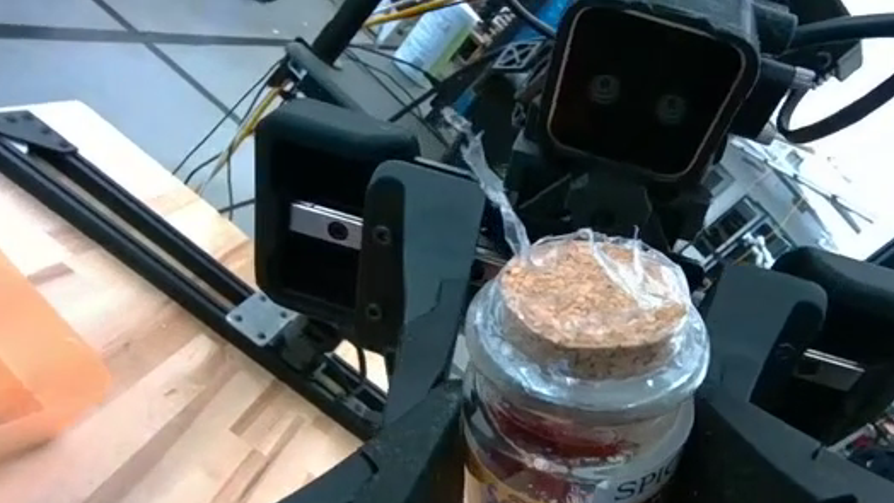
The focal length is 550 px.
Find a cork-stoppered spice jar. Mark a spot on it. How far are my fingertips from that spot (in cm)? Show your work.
Where the fingertips would meet: at (567, 401), depth ~ 11.0 cm
Cork-stoppered spice jar: at (586, 326), depth ~ 7.8 cm
Forward = object depth - fingertip depth = 7.8 - 11.0 = -3.2 cm
Right of the fingertips ~ 0.0 cm
Down from the fingertips ~ -1.6 cm
Straight-line distance = sqrt(forward**2 + right**2 + down**2) = sqrt((-3.2)**2 + 0.0**2 + (-1.6)**2) = 3.6 cm
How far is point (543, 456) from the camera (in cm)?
8.3
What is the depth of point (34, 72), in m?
2.040
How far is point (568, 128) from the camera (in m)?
0.154
